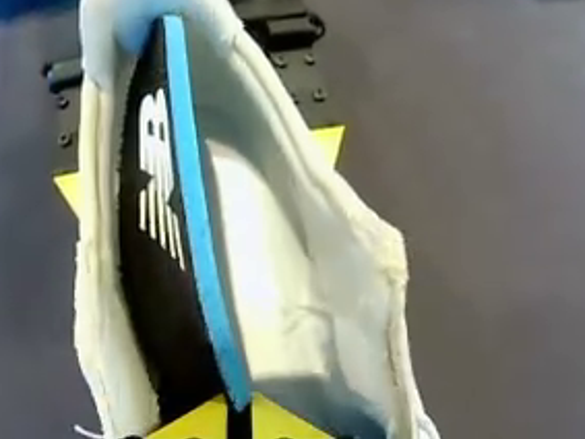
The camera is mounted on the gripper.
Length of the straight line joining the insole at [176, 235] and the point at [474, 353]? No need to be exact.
~6 inches
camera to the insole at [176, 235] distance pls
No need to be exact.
~4 inches
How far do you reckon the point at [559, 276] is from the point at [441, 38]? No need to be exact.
~6 inches
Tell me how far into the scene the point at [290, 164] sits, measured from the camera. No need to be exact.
~5 inches
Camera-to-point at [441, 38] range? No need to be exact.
~10 inches
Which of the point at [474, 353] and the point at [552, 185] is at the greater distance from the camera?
The point at [552, 185]
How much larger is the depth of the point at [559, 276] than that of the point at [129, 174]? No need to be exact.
~3 inches
